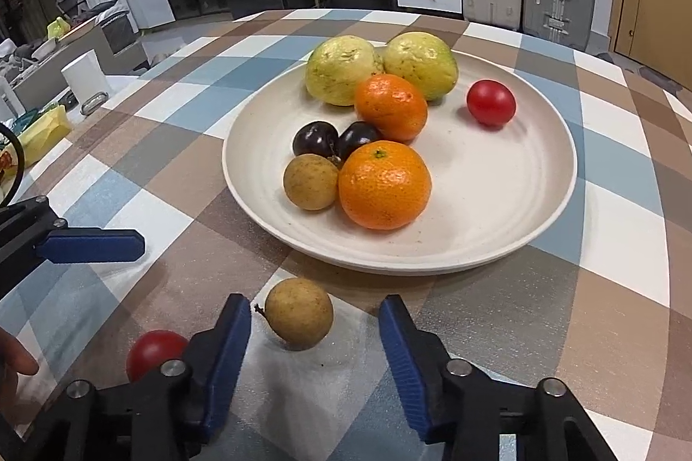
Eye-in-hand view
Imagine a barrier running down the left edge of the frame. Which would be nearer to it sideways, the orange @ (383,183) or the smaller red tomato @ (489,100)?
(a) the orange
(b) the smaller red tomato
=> a
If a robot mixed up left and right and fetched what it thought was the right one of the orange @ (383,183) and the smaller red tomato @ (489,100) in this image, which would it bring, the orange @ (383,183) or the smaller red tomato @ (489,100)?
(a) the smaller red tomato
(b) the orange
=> b
